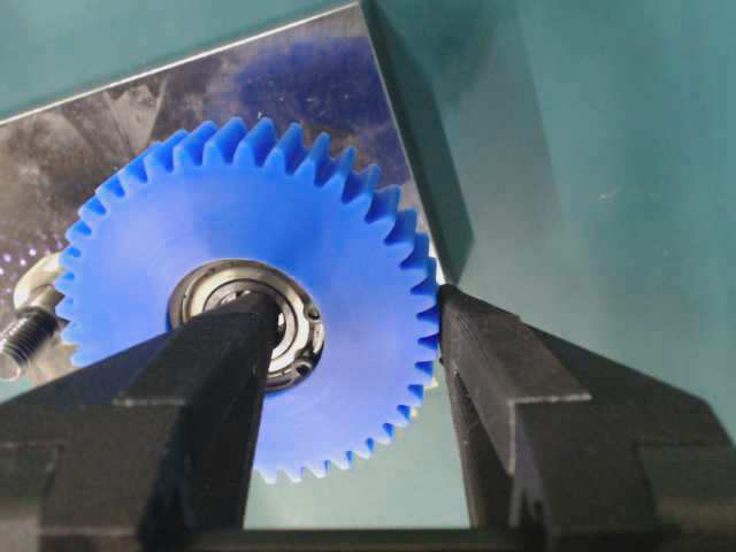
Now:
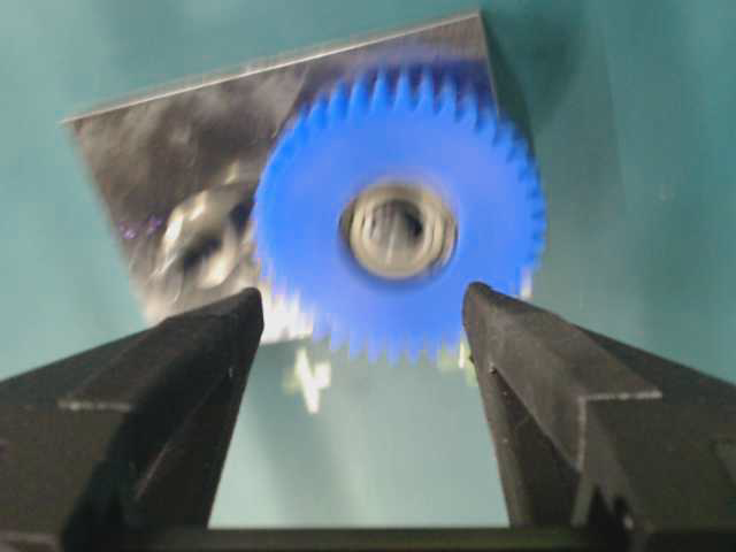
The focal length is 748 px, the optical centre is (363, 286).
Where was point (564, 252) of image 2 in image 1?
[496, 266]
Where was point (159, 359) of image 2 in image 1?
on the gripper
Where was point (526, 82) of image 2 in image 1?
[432, 75]
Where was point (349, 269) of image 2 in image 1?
hidden
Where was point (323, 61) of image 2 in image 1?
[182, 70]
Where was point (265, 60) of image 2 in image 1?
[125, 69]
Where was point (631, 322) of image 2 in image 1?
[581, 338]
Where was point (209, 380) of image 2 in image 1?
on the gripper
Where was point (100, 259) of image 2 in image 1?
out of view
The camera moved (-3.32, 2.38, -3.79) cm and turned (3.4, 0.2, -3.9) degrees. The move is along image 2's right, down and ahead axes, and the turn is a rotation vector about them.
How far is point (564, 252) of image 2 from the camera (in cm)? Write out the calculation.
In image 1: (496, 266)
Lens distortion: small
Without the rotation = (496, 266) rotated by (-3.4, -0.2, 3.9) degrees = (493, 319)
Disparity in x = 493 - 564 = -71 px
Pixels from centre = 493 - 363 = 130 px
Depth = (focal length * move right - pixels from centre * move ahead) / disparity = (748 * (-3.32) - 130 * (-3.79)) / (-71) = (-2483.36 - (-492.7)) / (-71) = -1990.66 / (-71) = 28.0 cm
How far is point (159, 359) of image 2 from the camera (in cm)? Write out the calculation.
In image 1: it moves with the camera, so can't triangulate
Depth by eye: about 10.7 cm
